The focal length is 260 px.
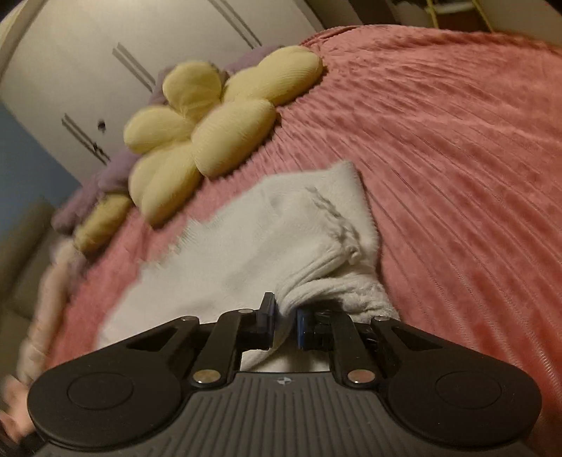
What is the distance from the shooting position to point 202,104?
1.895 feet

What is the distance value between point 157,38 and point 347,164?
2.112m

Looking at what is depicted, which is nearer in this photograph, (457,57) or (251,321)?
(251,321)

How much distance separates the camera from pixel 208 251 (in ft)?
0.868

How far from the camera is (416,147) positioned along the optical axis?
170 millimetres

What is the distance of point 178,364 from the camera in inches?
2.55

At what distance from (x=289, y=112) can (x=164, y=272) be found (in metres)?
0.277

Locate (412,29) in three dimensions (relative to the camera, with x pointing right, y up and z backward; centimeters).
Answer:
(25.2, 40.8, -34.5)

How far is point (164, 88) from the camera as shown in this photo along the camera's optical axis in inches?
21.63

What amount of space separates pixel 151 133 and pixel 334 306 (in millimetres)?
629

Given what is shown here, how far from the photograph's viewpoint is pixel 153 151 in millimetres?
563

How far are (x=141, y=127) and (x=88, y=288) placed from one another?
490 mm

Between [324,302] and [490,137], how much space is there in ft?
0.528

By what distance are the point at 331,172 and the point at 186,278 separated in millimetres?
181

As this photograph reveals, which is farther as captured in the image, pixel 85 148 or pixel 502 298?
pixel 85 148

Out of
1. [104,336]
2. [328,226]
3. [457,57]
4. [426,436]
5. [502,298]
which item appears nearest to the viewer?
[426,436]

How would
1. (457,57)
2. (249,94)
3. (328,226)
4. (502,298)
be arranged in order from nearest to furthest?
(502,298), (328,226), (457,57), (249,94)

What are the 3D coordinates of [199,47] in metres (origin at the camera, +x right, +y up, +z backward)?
(-0.628, 1.409, -1.506)

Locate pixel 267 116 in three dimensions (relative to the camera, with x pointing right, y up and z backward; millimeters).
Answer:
(-23, 173, -349)

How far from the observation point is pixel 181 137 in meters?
0.564

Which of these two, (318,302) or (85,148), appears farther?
(85,148)

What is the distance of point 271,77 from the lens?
0.387m

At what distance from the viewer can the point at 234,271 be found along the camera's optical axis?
0.710ft
